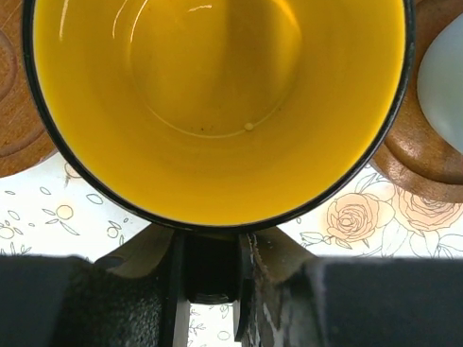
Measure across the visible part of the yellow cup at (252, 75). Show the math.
Real size ≈ 8.7 cm
Edges: (28, 75), (408, 75)
Size in pixels = 408 - 28 = 380 px
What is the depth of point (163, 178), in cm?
10.8
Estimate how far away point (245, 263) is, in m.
0.074
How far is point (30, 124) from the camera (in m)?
0.172
